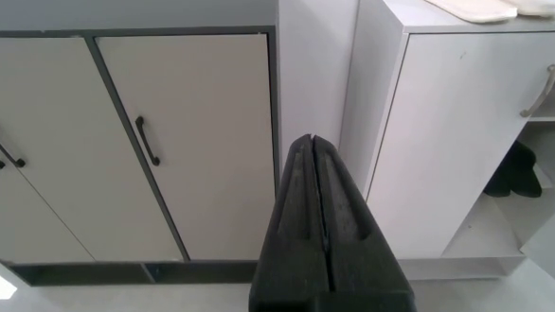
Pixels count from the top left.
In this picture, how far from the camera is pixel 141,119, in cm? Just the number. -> 48.7
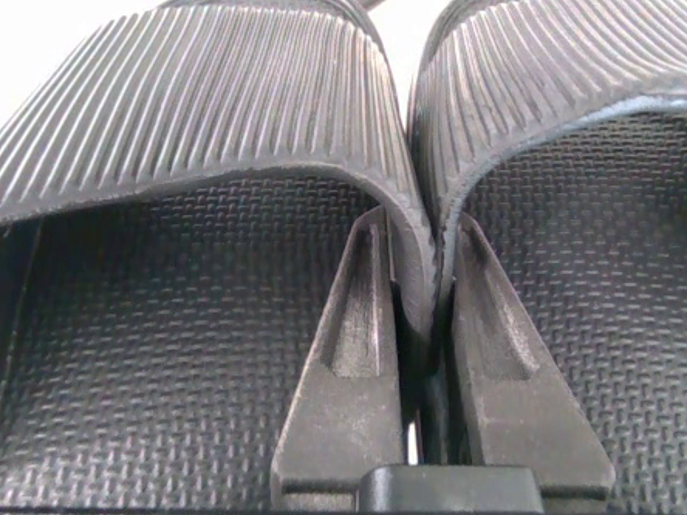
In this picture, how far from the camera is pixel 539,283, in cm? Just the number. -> 12.0
